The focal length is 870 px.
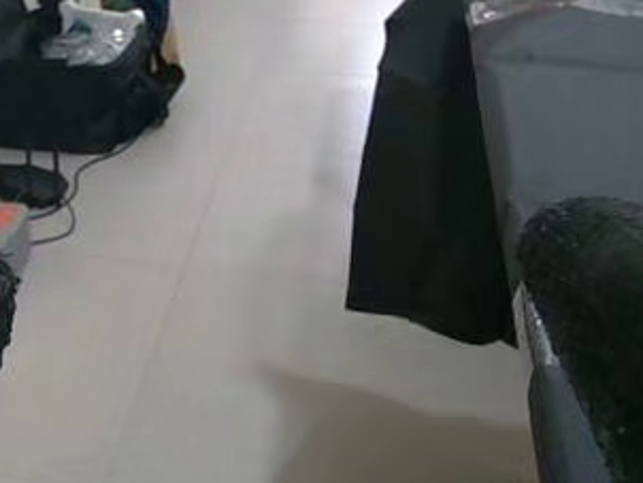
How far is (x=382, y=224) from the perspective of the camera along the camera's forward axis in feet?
3.359

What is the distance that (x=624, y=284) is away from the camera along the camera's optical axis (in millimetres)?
87

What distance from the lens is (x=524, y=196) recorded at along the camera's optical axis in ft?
1.405

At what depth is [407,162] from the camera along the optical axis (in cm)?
97.1

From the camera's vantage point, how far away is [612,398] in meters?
0.088

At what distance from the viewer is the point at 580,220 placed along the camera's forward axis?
98 millimetres

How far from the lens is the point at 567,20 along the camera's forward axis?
2.068ft

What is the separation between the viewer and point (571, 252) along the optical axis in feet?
0.314

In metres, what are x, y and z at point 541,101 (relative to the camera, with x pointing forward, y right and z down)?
(0.512, 0.126, -0.082)

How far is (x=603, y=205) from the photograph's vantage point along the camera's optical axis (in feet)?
0.324
